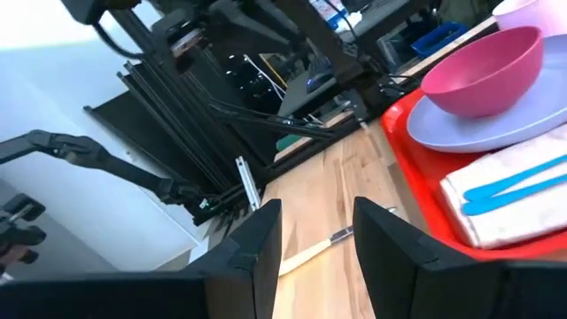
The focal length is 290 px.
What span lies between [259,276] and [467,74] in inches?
20.32

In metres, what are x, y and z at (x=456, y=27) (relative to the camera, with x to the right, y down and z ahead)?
(1.759, -1.393, 2.995)

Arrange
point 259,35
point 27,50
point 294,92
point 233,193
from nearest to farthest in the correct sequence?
point 259,35 < point 233,193 < point 294,92 < point 27,50

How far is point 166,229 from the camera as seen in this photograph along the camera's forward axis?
322.9cm

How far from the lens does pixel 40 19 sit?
2301 millimetres

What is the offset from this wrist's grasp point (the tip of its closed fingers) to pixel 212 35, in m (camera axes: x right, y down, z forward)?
(-0.089, -0.145, 0.182)

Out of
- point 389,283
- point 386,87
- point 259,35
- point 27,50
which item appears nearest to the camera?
point 389,283

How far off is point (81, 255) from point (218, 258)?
3.905m

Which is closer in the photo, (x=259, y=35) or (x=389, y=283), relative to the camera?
(x=389, y=283)

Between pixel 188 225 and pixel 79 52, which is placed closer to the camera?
pixel 79 52

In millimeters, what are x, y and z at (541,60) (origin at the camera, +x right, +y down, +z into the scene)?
(311, -123, 351)

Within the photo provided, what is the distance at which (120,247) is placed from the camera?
332.9cm

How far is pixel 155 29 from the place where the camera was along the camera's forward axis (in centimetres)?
25.0

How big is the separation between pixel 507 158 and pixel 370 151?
262 mm

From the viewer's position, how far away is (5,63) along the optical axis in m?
2.288

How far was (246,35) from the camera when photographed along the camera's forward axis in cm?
28.9

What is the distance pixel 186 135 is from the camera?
9.250 ft

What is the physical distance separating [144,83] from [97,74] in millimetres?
505

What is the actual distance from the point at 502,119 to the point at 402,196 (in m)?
0.167

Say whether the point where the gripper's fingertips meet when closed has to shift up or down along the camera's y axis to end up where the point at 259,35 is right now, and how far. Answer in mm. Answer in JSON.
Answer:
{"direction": "up", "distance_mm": 144}

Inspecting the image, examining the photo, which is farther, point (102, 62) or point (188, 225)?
point (188, 225)

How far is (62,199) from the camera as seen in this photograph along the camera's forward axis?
120.02 inches

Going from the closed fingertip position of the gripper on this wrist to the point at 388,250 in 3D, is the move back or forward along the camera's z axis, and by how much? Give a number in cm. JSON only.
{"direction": "back", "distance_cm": 3.7}

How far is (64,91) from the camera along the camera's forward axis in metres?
2.464

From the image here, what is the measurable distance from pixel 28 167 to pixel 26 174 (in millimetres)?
99

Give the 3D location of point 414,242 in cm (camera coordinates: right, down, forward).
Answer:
(3.0, 2.0, 6.8)

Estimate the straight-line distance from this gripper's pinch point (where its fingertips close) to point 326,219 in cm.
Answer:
39.2
